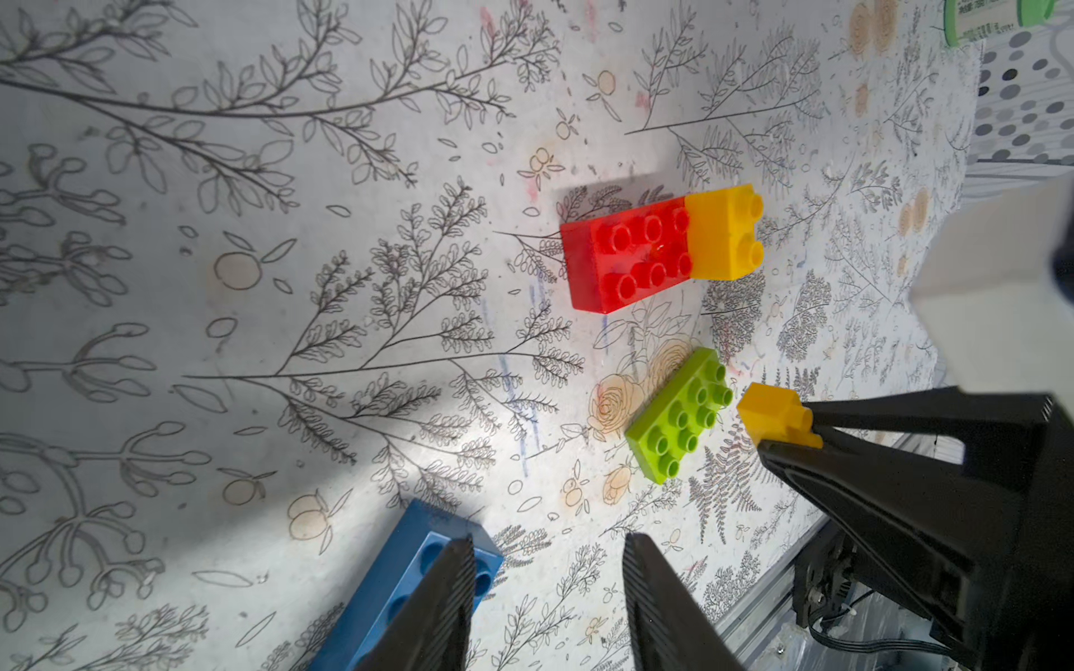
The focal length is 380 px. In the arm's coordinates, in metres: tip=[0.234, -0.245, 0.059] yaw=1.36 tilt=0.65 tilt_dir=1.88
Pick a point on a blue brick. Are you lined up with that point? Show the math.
Blue brick: at (427, 527)
Where the gripper would land if lowered straight down: (467, 466)
Error right in the image ≈ -0.020 m
Error up in the image ≈ -0.007 m
Image right, in the arm's axes = (cos(yaw), sin(yaw)) = (cos(1.36), sin(1.36)) = (0.209, 0.978)
Image up, in the arm's axes = (-sin(yaw), cos(yaw)) = (-0.978, 0.209)
Move = error right * image right + error up * image up = -0.020 * (0.209, 0.978) + (-0.007) * (-0.978, 0.209) = (0.003, -0.021) m
Target = tip + move = (0.234, -0.245) + (0.003, -0.021) = (0.237, -0.266) m
Length of the move = sqrt(0.003^2 + (-0.021)^2) = 0.021 m
Lined up (within 0.02 m)? 0.021 >= 0.02, so no
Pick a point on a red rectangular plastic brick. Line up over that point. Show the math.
Red rectangular plastic brick: at (624, 253)
Where the gripper would land if lowered straight down: (467, 466)
Error right in the image ≈ 0.054 m
Error up in the image ≈ 0.071 m
Image right, in the arm's axes = (cos(yaw), sin(yaw)) = (cos(1.36), sin(1.36)) = (0.209, 0.978)
Image up, in the arm's axes = (-sin(yaw), cos(yaw)) = (-0.978, 0.209)
Move = error right * image right + error up * image up = 0.054 * (0.209, 0.978) + 0.071 * (-0.978, 0.209) = (-0.058, 0.068) m
Target = tip + move = (0.234, -0.245) + (-0.058, 0.068) = (0.176, -0.177) m
Length of the move = sqrt((-0.058)^2 + 0.068^2) = 0.089 m
Lined up already (within 0.02 m)? 0.089 >= 0.02, so no
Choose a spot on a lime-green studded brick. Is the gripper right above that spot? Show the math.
Lime-green studded brick: at (680, 413)
Where the gripper would land if lowered straight down: (467, 466)
Error right in the image ≈ 0.100 m
Error up in the image ≈ 0.003 m
Image right, in the arm's axes = (cos(yaw), sin(yaw)) = (cos(1.36), sin(1.36)) = (0.209, 0.978)
Image up, in the arm's axes = (-sin(yaw), cos(yaw)) = (-0.978, 0.209)
Move = error right * image right + error up * image up = 0.100 * (0.209, 0.978) + 0.003 * (-0.978, 0.209) = (0.018, 0.098) m
Target = tip + move = (0.234, -0.245) + (0.018, 0.098) = (0.252, -0.147) m
Length of the move = sqrt(0.018^2 + 0.098^2) = 0.100 m
Lined up (within 0.02 m)? 0.100 >= 0.02, so no
